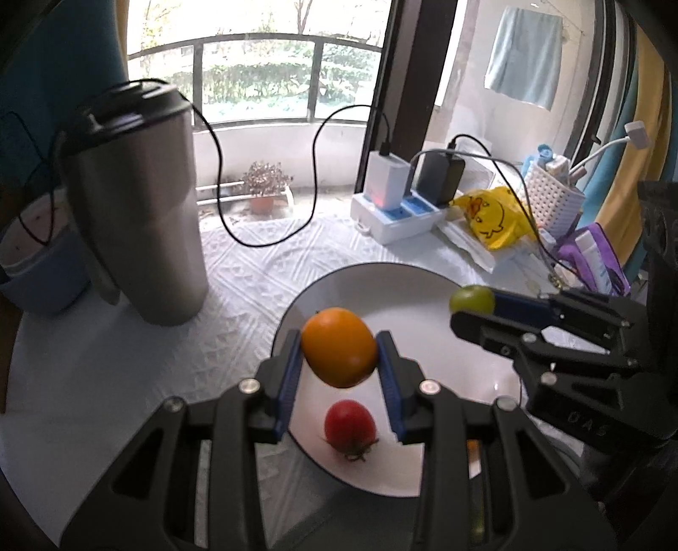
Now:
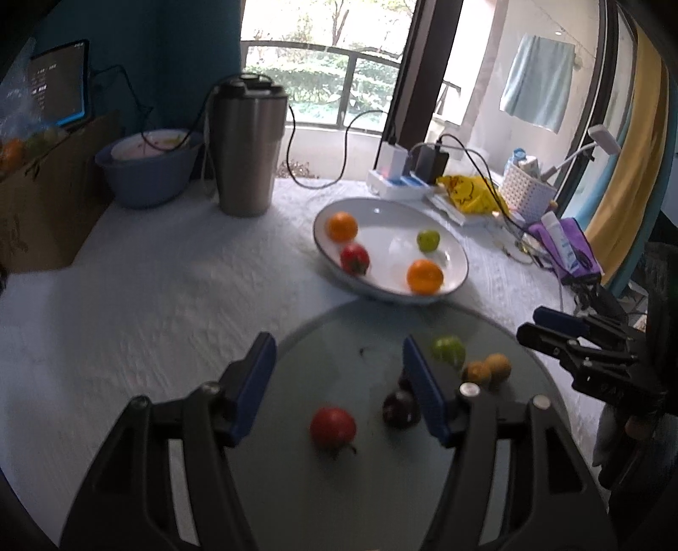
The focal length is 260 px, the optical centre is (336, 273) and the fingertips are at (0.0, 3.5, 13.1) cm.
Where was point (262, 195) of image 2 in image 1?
[187, 285]
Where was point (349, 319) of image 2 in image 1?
[349, 518]
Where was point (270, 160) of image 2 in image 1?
[177, 236]
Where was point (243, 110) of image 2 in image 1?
[107, 162]
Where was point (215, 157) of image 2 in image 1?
[94, 249]
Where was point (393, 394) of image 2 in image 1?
out of view
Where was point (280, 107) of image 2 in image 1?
[171, 135]
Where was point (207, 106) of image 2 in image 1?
[59, 169]
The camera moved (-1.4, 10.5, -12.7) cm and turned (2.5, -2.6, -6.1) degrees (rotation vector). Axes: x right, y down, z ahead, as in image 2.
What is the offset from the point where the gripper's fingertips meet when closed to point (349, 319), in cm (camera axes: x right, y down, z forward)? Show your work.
In image 1: (349, 518)
Lens distortion: too large to triangulate
Depth ≈ 22.0 cm
Right of the camera = (x - centre x) * depth / focal length = (349 - 336) * 22.0 / 260 = 1.1 cm
Down from the camera = (y - centre y) * depth / focal length = (319 - 273) * 22.0 / 260 = 3.9 cm
Offset = (right, down, depth) - fingertips = (1.1, 3.9, 22.0) - (0.0, 3.5, 13.1) = (1.1, 0.4, 8.9) cm
Would the fingertips close on that exact spot? no
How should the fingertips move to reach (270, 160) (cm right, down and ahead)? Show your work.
In image 1: (177, 236)
Lens distortion: too large to triangulate
Depth ≈ 27.2 cm
Right of the camera ≈ -7.6 cm
Down from the camera ≈ -13.1 cm
Offset = (right, down, depth) - fingertips = (-7.6, -13.1, 27.2) - (0.0, 3.5, 13.1) = (-7.6, -16.6, 14.1) cm
Would the fingertips close on that exact spot? no
